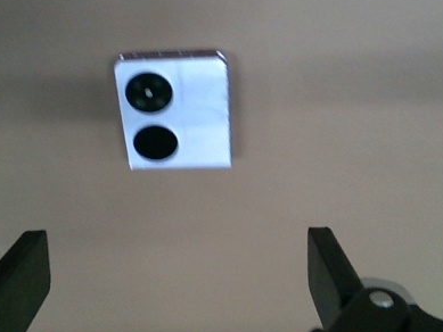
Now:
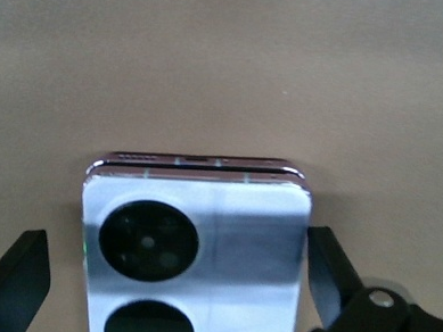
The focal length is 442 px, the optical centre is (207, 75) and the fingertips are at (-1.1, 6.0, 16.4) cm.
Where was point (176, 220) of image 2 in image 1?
[161, 81]
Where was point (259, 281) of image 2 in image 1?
[206, 111]
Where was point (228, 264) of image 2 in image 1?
[189, 102]
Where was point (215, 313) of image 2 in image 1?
[187, 129]
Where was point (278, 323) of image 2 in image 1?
[220, 134]
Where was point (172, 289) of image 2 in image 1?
[163, 117]
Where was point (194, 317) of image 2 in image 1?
[176, 132]
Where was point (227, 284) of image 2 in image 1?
[190, 113]
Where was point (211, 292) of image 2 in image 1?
[183, 118]
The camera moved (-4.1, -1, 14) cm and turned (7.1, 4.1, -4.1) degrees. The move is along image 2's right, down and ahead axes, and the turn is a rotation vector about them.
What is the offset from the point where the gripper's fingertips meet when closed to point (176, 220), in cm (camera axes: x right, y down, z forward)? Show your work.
Match in image 1: (161, 81)
Lens distortion: small
With the camera's turn undone = (161, 81) rotated by (-7.1, -4.1, 4.1) degrees = (126, 132)
Shift in y = 132 - 220 = -88 px
Pixels from centre = 132 - 75 = 57 px
Depth = (focal length · move down - pixels from centre · move ahead) / shift = (442 · (-1) - 57 · 14) / (-88) = (-442 - 798) / (-88) = -1240 / (-88) = 14.1 cm
Right of the camera = (x - centre x) · depth / focal length = (176 - 207) · 14.1 / 442 = -1.0 cm
Down from the camera = (y - centre y) · depth / focal length = (220 - 75) · 14.1 / 442 = 4.6 cm
From the fingertips = (right, down, depth) - fingertips = (-1.0, 4.6, 14.1) - (-1.1, 6.0, 16.4) = (0.1, -1.4, -2.3) cm
Between the fingers? maybe
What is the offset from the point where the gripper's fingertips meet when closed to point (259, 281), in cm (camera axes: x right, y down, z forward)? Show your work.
Match in image 1: (206, 111)
Lens distortion: small
With the camera's turn undone = (206, 111) rotated by (-7.1, -4.1, 4.1) degrees = (169, 166)
Shift in y = 166 - 281 = -115 px
Pixels from centre = 166 - 75 = 91 px
Depth = (focal length · move down - pixels from centre · move ahead) / shift = (442 · (-1) - 91 · 14) / (-115) = (-442 - 1274) / (-115) = -1716 / (-115) = 14.9 cm
Right of the camera = (x - centre x) · depth / focal length = (259 - 207) · 14.9 / 442 = 1.8 cm
Down from the camera = (y - centre y) · depth / focal length = (281 - 75) · 14.9 / 442 = 6.9 cm
From the fingertips = (right, down, depth) - fingertips = (1.8, 6.9, 14.9) - (-1.1, 6.0, 16.4) = (2.9, 0.9, -1.5) cm
Between the fingers? maybe
